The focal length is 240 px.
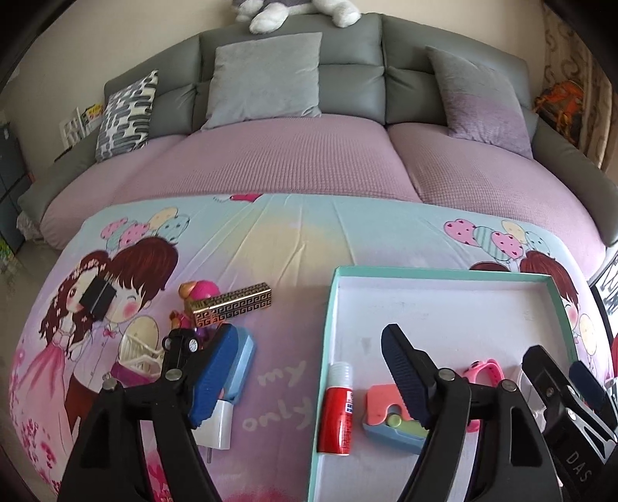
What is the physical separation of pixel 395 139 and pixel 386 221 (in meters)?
0.492

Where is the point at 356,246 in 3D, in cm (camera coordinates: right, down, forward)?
(5.6, -2.3, 27.1)

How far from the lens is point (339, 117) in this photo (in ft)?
2.156

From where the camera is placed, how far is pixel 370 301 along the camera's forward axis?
223mm

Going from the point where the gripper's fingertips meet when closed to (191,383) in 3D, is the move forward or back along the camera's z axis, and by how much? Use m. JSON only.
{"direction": "back", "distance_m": 0.063}

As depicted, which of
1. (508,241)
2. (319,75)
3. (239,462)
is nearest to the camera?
(239,462)

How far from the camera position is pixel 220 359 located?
0.285 ft

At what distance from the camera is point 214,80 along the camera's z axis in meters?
0.600

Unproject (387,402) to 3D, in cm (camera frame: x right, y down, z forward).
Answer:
(5.8, 9.9, 14.4)

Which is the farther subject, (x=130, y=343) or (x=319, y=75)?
(x=319, y=75)

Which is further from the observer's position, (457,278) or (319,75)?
(319,75)

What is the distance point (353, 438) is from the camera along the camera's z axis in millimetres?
146

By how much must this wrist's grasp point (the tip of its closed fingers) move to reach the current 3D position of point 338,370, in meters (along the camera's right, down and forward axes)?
(0.024, 0.045, 0.038)

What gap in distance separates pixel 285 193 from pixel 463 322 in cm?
31.8

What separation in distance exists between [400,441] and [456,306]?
0.481 ft

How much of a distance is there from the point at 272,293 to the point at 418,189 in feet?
1.191

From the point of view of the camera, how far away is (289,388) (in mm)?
180

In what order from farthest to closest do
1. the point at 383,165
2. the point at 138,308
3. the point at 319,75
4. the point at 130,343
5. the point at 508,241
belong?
the point at 319,75 > the point at 383,165 > the point at 508,241 > the point at 138,308 > the point at 130,343

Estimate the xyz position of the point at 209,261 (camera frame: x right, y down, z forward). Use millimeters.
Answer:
(-118, -5, 270)

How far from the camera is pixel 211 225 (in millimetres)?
314

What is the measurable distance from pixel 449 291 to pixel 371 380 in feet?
0.413

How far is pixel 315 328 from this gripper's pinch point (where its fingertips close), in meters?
0.087

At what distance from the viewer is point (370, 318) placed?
0.211 m

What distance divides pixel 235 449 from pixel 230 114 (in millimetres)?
821

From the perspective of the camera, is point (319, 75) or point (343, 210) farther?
point (319, 75)

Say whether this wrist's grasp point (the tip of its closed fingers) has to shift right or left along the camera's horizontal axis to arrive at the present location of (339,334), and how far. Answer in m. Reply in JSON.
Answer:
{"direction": "right", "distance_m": 0.029}

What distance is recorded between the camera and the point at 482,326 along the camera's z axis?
0.190m
